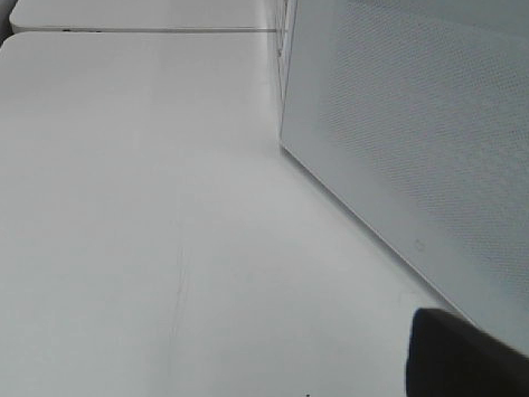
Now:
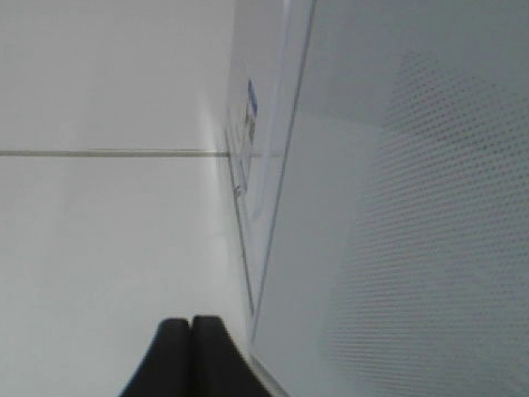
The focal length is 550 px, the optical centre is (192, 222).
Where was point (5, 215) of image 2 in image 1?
[121, 71]
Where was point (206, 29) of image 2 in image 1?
out of view
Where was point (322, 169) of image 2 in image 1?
[314, 16]
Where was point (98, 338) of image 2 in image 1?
[186, 140]
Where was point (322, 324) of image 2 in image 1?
[314, 111]
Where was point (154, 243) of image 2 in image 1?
[221, 89]
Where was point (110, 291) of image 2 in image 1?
[192, 116]
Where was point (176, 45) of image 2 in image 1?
out of view
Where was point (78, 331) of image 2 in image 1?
[174, 136]
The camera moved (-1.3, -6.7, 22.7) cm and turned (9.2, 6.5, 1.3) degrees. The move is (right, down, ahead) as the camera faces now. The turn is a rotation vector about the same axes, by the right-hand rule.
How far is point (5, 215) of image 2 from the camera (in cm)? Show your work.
In image 1: (121, 71)
Lens distortion: small
Without the rotation = (121, 71) rotated by (-9.2, -6.5, -1.3) degrees = (57, 163)
Parallax in x = 57 − 5 = 52 px
Pixels from centre = 57 − 192 = -135 px
Depth = (focal length × move right − pixels from centre × move ahead) / parallax = (550 × (-1.3) − (-135) × 22.7) / 52 = (-715 − (-3064.5)) / 52 = 2349.5 / 52 = 45.2 cm
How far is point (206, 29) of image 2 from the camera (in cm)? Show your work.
In image 1: out of view, so can't triangulate
Estimated depth ≈ 81.3 cm
